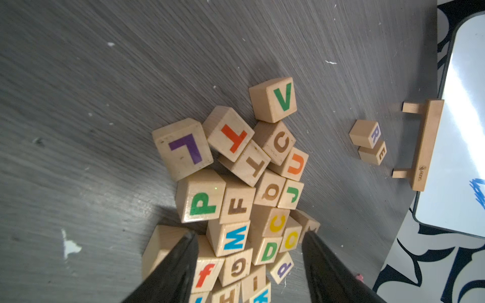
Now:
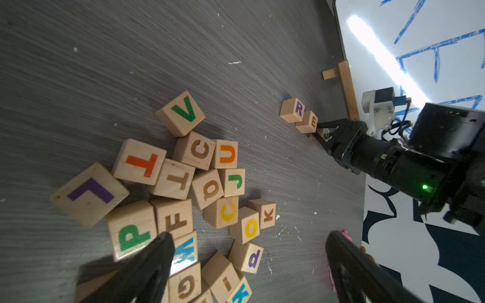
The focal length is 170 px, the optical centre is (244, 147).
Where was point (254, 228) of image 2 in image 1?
[294, 241]
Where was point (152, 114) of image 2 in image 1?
[246, 89]
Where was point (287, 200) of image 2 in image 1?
[323, 221]
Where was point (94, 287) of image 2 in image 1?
[152, 234]
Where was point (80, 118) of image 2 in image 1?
[190, 70]
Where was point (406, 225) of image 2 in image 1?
[428, 300]
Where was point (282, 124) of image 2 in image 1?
[347, 143]
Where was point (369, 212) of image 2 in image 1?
[388, 266]
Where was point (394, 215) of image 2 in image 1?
[418, 283]
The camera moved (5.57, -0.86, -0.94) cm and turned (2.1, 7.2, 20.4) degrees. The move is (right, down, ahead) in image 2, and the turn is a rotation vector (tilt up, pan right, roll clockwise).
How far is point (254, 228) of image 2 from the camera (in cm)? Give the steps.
Same point in image 1: (294, 241)
Lens distortion: small
Corrected for the turn = (294, 241) rotated by (-2.1, -7.2, -20.4) degrees = (302, 226)
Disparity in x = 302 − 254 = 48 px
Pixels from centre = 302 − 244 = 58 px
Depth = (focal length × move right − pixels from centre × move ahead) / disparity = (170 × 5.57 − 58 × (-0.94)) / 48 = (946.9 − (-54.52)) / 48 = 1001.42 / 48 = 20.9 cm
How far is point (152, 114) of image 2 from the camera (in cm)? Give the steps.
Same point in image 1: (246, 89)
Lens distortion: small
Corrected for the turn = (246, 89) rotated by (-2.1, -7.2, -20.4) degrees = (206, 102)
Disparity in x = 206 − 152 = 54 px
Pixels from centre = 206 − 244 = -38 px
Depth = (focal length × move right − pixels from centre × move ahead) / disparity = (170 × 5.57 − (-38) × (-0.94)) / 54 = (946.9 − 35.72) / 54 = 911.18 / 54 = 16.9 cm
